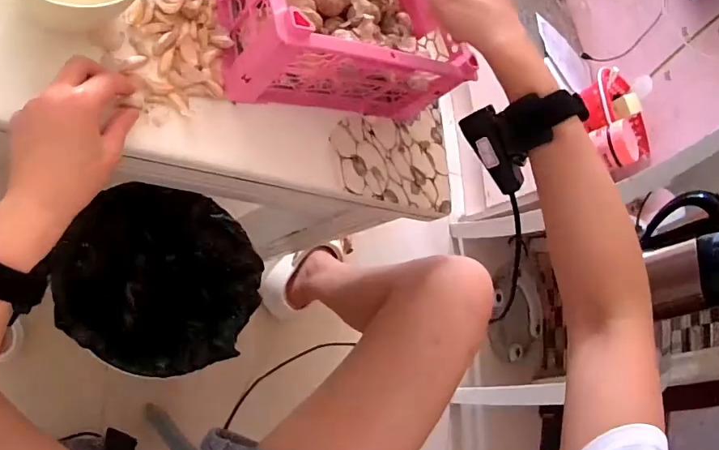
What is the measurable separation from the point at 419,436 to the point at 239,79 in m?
0.400

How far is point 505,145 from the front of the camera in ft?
1.220

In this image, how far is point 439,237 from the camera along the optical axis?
1.315m

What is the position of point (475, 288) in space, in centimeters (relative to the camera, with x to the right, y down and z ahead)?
(13.1, 7.1, 54.1)

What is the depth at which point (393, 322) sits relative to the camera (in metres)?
0.547

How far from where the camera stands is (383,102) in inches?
19.66

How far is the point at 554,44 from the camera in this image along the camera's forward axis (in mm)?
1294

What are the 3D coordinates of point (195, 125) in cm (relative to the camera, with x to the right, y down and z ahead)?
(-13.3, -8.1, 38.5)

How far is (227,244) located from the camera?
605 mm

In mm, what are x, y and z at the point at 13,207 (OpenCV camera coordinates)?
(-205, -6, 246)

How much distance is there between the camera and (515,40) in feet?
1.099

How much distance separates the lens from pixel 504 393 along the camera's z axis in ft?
3.902

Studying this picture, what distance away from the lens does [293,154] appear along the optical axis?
1.442ft
